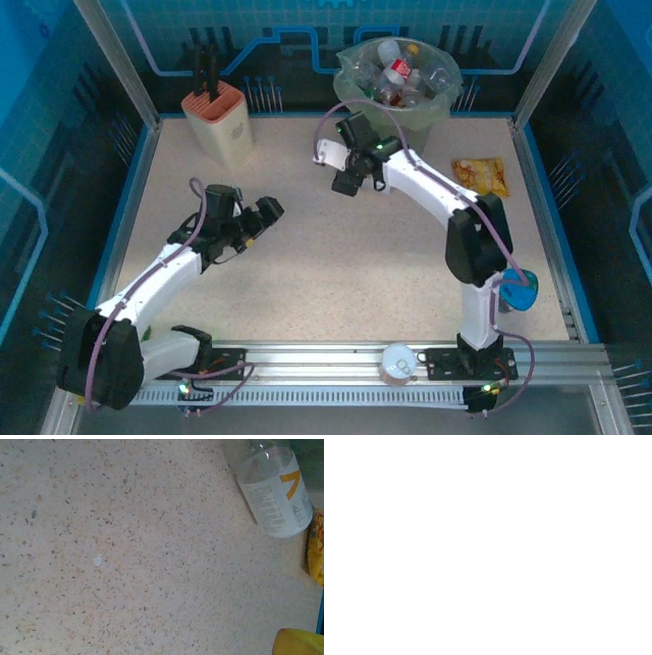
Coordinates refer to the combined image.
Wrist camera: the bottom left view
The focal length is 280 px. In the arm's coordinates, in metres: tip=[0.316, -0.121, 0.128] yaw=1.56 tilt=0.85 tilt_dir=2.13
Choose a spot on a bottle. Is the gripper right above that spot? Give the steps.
Bottle: pixel (266, 475)
Spot straight below the gripper: (6, 585)
Gap right in the image ≈ 0.264 m
Gap up in the image ≈ 0.093 m
Image right, in the arm's axes = (cos(yaw), sin(yaw)) = (cos(1.56), sin(1.56)) = (0.011, 1.000)
Image up, in the arm's axes = (-sin(yaw), cos(yaw)) = (-1.000, 0.011)
Move = gap right * image right + gap up * image up = 0.264 * (0.011, 1.000) + 0.093 * (-1.000, 0.011) = (-0.090, 0.265) m
Goal = tip + move = (0.316, -0.121) + (-0.090, 0.265) = (0.226, 0.144) m
Length of the move = sqrt((-0.090)^2 + 0.265^2) = 0.280 m
Lined up (within 0.02 m)? 0.280 >= 0.02, so no
